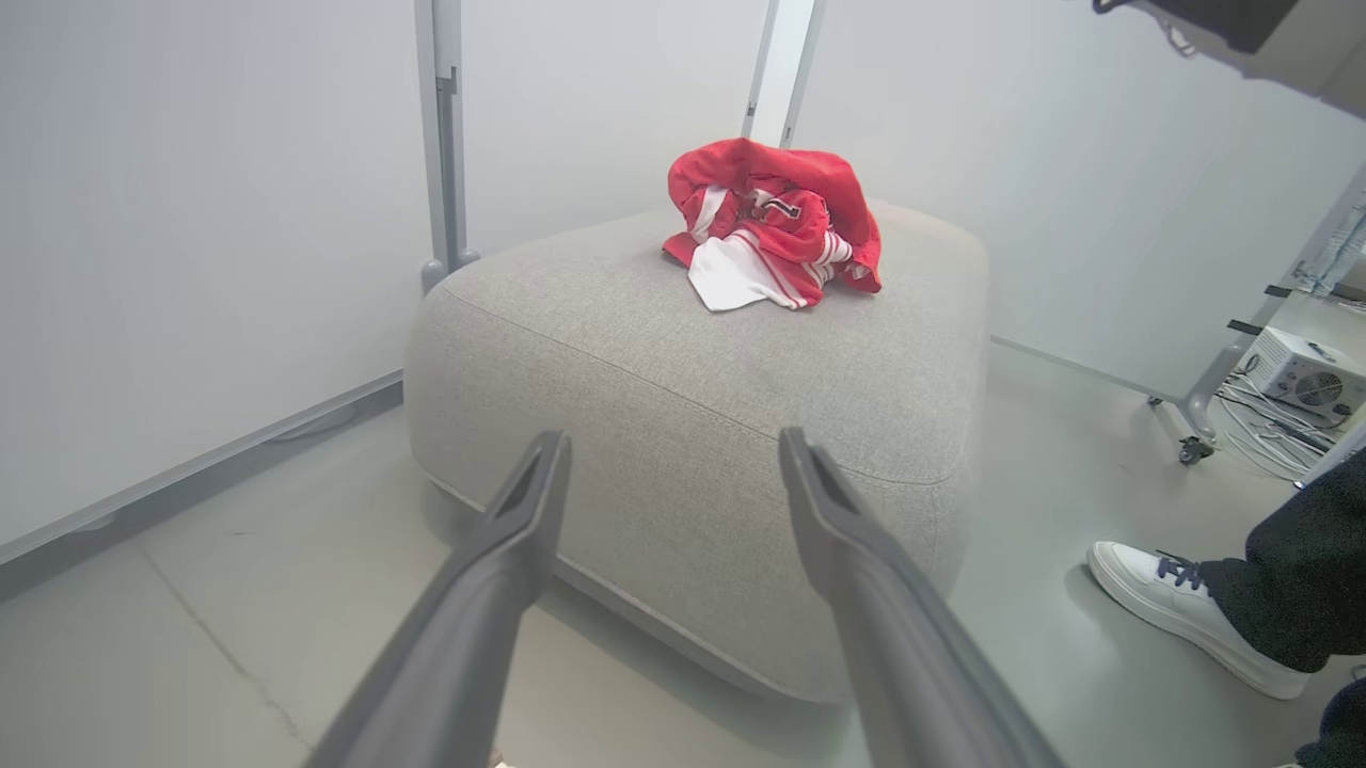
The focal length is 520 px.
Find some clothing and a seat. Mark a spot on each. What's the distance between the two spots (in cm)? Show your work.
Clothing: pixel (774, 218), depth ≈ 51.8 cm
Seat: pixel (683, 427), depth ≈ 41.2 cm
Gap across the image ≈ 22.3 cm
Depth gap = 51.8 - 41.2 = 10.6 cm
Distance = √(gap across the image² + depth gap²) = √(22.3² + 10.6²) = 24.7 cm
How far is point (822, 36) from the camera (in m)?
1.355
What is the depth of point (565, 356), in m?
0.454
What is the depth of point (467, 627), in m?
0.067
